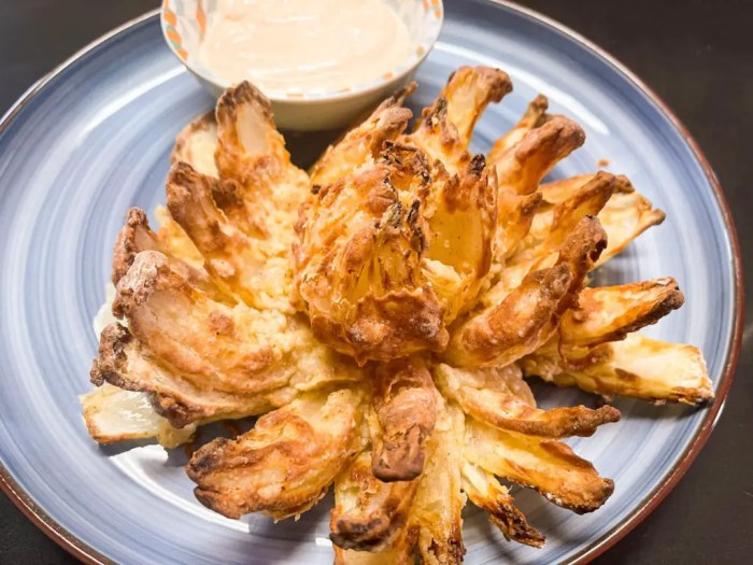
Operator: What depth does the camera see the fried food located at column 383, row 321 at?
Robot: 0.311 m.
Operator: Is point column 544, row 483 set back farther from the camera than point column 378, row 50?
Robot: No.
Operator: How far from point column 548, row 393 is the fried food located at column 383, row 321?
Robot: 0.081 m.
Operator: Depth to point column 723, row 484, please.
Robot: 0.389 m.
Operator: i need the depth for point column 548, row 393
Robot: 0.366 m.
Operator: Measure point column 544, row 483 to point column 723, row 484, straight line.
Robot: 0.109 m.
